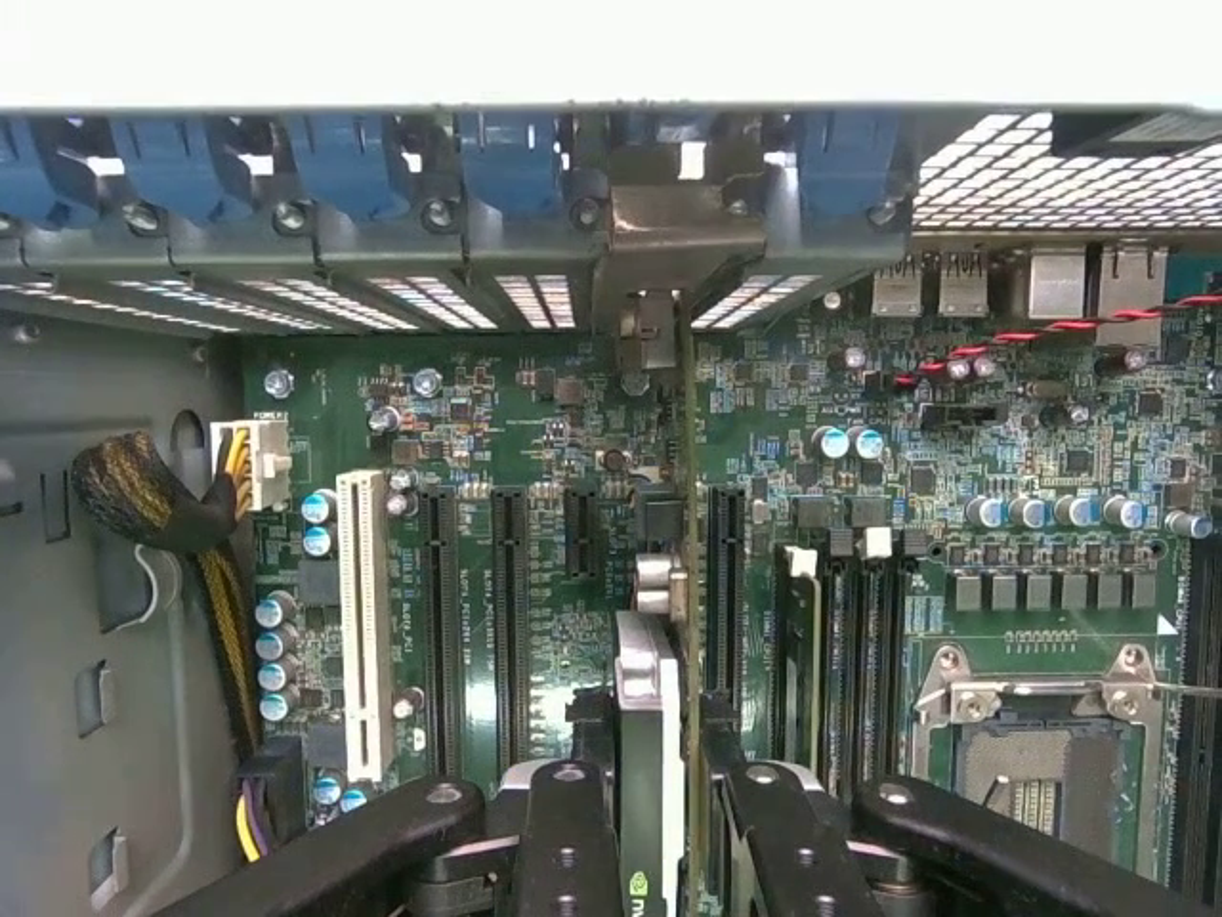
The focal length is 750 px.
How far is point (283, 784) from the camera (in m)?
0.205
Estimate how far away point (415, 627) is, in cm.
21.8
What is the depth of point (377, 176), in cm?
9.1
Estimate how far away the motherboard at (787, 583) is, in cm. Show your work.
Physical size ~ 27.6 cm
Endpoints: (257, 567), (1190, 596)
Apparent size = sqrt((1190 - 257)**2 + (596 - 567)**2) = 933 px
Depth = focal length * physical size / apparent size = 750 * 27.6 / 933 = 22.2 cm
